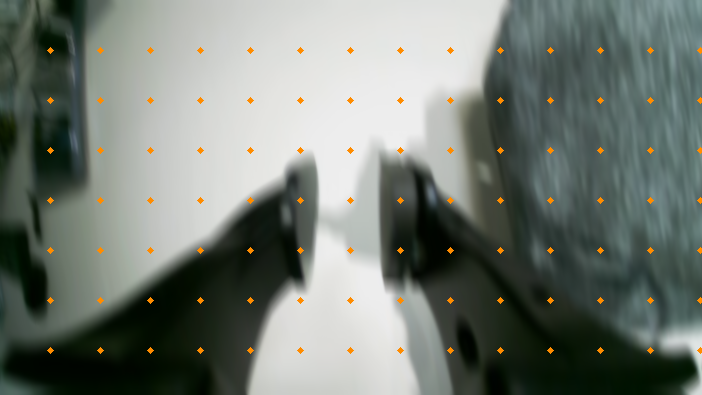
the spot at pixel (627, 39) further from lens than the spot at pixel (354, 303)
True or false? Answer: false
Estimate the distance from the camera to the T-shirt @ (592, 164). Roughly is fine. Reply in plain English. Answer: 11 cm.
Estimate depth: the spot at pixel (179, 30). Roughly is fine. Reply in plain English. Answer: Maybe 32 cm.
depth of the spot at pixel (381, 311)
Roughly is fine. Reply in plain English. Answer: The depth is 19 cm.
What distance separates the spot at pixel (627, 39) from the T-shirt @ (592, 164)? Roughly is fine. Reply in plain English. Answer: About 4 cm.
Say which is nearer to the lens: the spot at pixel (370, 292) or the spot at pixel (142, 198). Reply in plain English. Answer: The spot at pixel (370, 292) is nearer the lens.
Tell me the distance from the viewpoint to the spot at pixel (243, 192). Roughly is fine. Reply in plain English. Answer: I'd estimate 26 cm.
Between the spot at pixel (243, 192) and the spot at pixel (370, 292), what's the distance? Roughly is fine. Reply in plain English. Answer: Looks like 14 cm.
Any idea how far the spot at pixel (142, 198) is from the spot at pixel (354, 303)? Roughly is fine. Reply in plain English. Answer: Looks like 32 cm.
